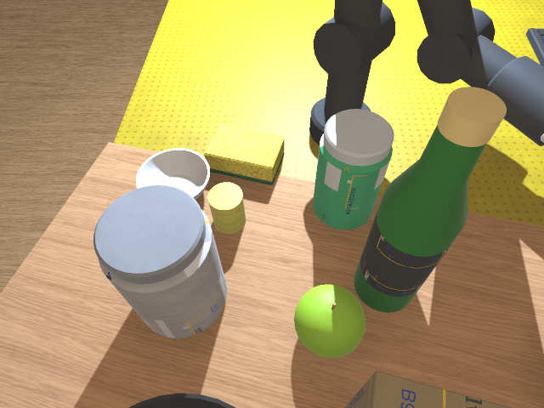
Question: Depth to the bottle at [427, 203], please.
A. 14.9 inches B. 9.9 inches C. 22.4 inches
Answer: B

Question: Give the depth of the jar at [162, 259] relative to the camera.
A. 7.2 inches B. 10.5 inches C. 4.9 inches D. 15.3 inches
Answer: B

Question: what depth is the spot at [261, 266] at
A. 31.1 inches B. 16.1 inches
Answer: B

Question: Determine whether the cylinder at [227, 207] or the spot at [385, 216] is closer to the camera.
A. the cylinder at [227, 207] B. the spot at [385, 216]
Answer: B

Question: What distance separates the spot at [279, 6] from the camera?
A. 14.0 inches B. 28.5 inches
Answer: B

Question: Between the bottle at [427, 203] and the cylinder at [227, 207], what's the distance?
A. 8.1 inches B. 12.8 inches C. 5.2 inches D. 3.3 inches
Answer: A

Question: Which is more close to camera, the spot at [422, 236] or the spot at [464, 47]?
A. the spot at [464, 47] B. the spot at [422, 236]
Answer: B

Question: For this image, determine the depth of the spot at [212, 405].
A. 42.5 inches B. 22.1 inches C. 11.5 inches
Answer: C

